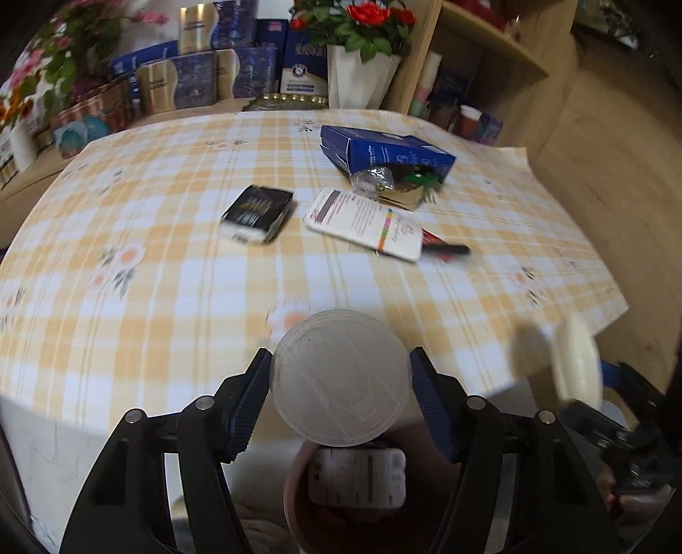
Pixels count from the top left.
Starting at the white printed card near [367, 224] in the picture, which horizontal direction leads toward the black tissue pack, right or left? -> left
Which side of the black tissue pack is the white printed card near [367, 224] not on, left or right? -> left
